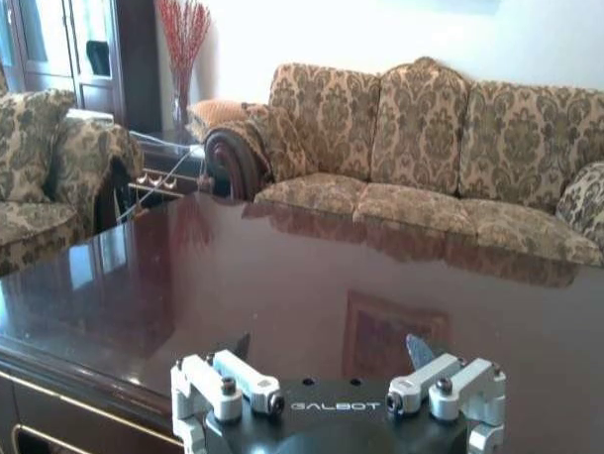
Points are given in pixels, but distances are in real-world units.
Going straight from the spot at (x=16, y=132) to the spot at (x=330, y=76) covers 1.63 m.
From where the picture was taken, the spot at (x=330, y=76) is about 2.13 m away.
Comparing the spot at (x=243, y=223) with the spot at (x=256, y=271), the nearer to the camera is the spot at (x=256, y=271).
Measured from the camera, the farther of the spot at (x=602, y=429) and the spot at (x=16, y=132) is the spot at (x=16, y=132).
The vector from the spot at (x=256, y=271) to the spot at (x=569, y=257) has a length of 1.34 m.
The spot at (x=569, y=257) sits 1.32 m from the camera.
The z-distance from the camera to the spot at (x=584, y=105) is 1.74 m.
